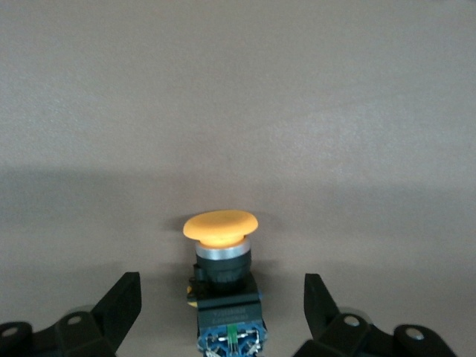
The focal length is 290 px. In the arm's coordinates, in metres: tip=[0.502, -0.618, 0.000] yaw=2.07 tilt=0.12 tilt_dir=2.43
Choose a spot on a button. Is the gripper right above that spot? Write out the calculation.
Button: pixel (227, 294)
Going straight down, the gripper lands at: (222, 290)
Error right in the picture ≈ 0.001 m
Error up in the picture ≈ 0.008 m
Picture right, in the arm's axes = (cos(yaw), sin(yaw)) = (cos(2.07), sin(2.07)) = (-0.479, 0.878)
Picture up, in the arm's axes = (-sin(yaw), cos(yaw)) = (-0.878, -0.479)
Move = error right × picture right + error up × picture up = 0.001 × (-0.479, 0.878) + 0.008 × (-0.878, -0.479) = (-0.008, -0.003) m
Target = tip + move = (0.502, -0.618) + (-0.008, -0.003) = (0.494, -0.621) m
Distance to move = √((-0.008)² + (-0.003)²) = 0.009 m
Lined up (within 0.02 m)? 0.009 < 0.02, so yes
